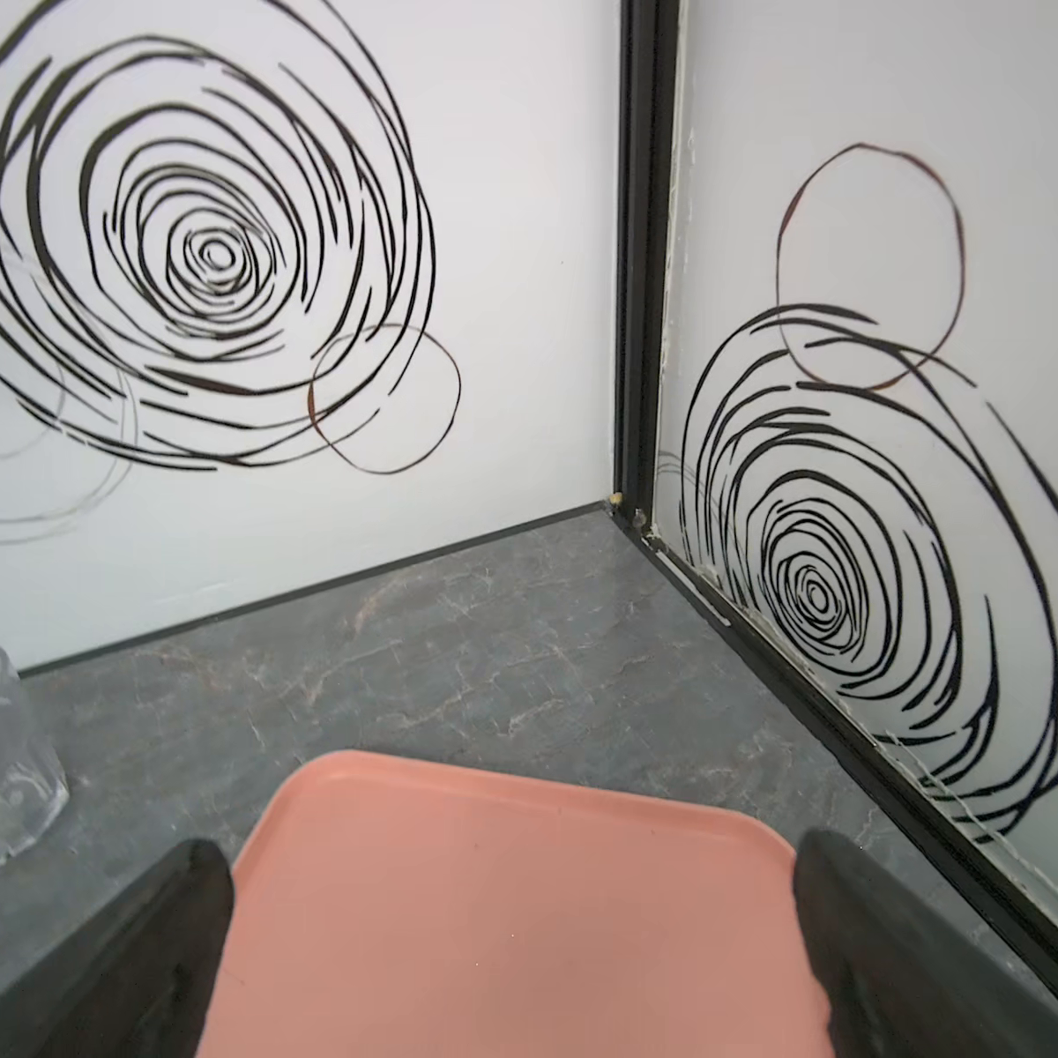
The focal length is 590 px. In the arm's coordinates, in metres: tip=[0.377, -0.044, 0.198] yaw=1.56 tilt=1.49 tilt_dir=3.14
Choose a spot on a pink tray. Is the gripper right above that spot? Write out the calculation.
Pink tray: pixel (507, 962)
Spot straight below the gripper: below the picture
Gap right in the picture ≈ -0.021 m
Gap up in the picture ≈ 0.074 m
Picture right, in the arm's axes = (cos(yaw), sin(yaw)) = (cos(1.56), sin(1.56)) = (0.011, 1.000)
Picture up, in the arm's axes = (-sin(yaw), cos(yaw)) = (-1.000, 0.011)
Move = gap right × picture right + gap up × picture up = -0.021 × (0.011, 1.000) + 0.074 × (-1.000, 0.011) = (-0.074, -0.020) m
New position = tip + move = (0.377, -0.044) + (-0.074, -0.020) = (0.303, -0.064) m
Distance to move = √((-0.074)² + (-0.020)²) = 0.077 m
Lined up (within 0.02 m)? 0.077 ≥ 0.02, so no
